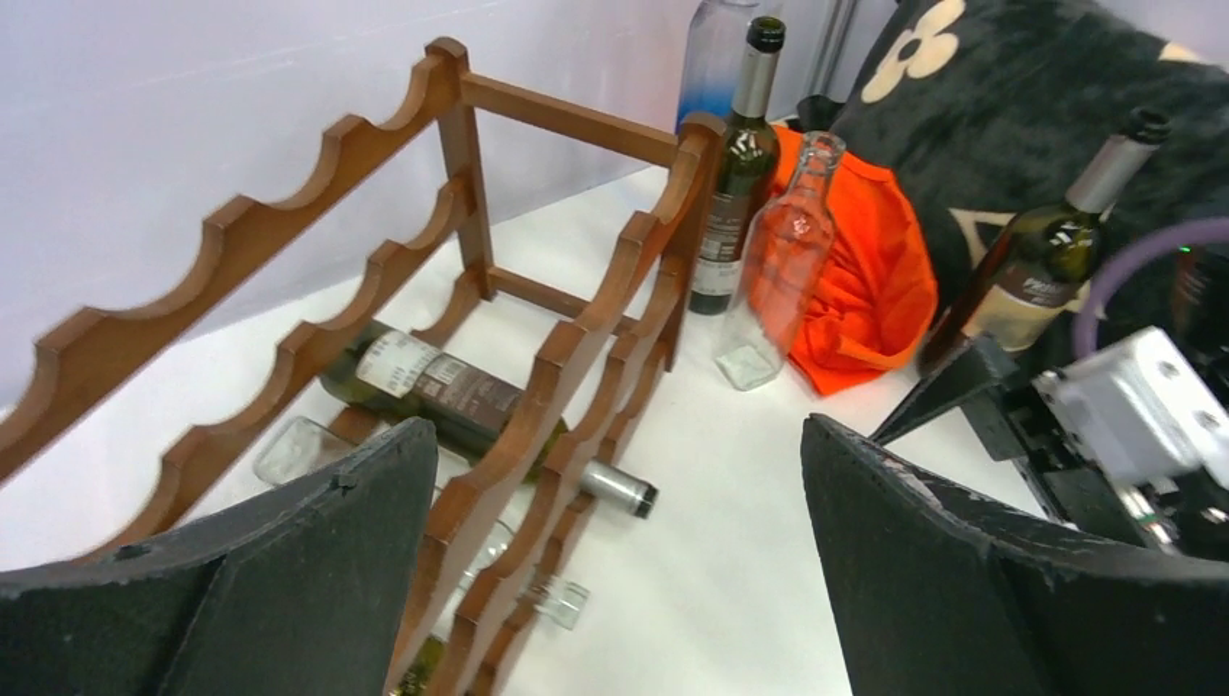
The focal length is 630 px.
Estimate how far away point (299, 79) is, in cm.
52.7
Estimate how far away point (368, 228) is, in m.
0.663
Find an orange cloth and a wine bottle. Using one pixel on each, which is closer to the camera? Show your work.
Orange cloth: pixel (873, 305), depth ≈ 63.1 cm
Wine bottle: pixel (1035, 268), depth ≈ 49.2 cm
Compare the depths: 49.2 < 63.1
Closer: wine bottle
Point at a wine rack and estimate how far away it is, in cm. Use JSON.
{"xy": [96, 348], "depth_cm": 29.2}
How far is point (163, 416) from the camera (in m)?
0.548
